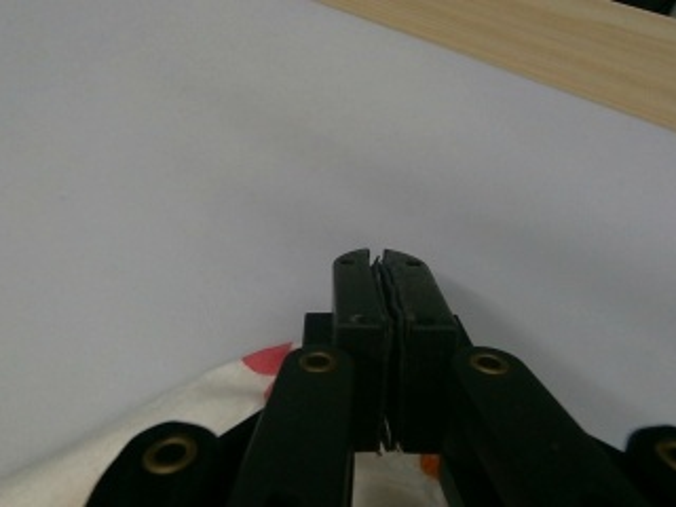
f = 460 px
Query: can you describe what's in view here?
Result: a black two-finger gripper is closed over a plain pale surface. behind it at the bottom is part of a white cloth with red and orange patches, and a strip of light wood crosses the top right corner.
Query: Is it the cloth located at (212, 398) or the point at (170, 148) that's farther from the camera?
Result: the point at (170, 148)
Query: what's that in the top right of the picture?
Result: a strip of light-coloured wood
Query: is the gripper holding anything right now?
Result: no, it looks closed and empty
